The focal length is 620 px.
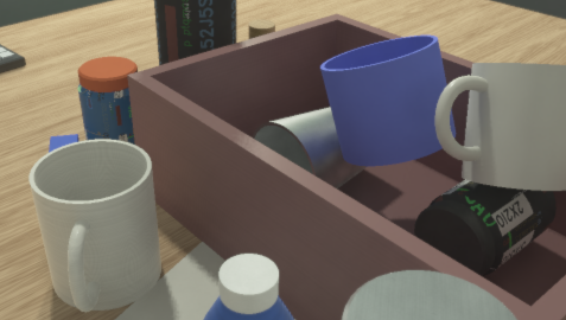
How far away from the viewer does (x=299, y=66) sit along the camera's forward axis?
2.137ft

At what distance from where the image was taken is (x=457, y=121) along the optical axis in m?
0.590

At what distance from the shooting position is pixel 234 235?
48.0cm

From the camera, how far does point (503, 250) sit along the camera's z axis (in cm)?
46.1

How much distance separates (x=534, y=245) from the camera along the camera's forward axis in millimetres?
533

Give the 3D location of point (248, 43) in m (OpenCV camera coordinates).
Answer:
(-0.033, -0.113, 0.596)

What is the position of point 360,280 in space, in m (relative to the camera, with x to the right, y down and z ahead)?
(0.047, 0.074, 0.381)

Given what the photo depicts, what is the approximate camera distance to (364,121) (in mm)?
460

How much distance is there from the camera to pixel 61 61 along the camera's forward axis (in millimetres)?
845

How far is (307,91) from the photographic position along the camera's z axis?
0.677 meters

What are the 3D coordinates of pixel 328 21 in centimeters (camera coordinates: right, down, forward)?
(4.7, -14.6, 65.4)

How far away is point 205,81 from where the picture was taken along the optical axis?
0.571 m
